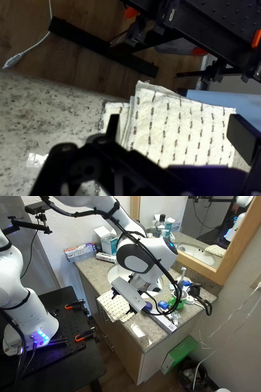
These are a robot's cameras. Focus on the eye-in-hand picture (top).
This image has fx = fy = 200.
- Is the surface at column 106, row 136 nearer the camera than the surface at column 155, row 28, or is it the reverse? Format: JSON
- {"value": "surface at column 106, row 136"}
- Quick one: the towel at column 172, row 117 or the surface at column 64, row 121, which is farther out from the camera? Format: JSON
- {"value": "towel at column 172, row 117"}
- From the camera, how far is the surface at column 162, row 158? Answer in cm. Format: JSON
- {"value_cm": 26.8}
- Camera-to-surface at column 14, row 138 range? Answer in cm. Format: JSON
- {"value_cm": 21.2}
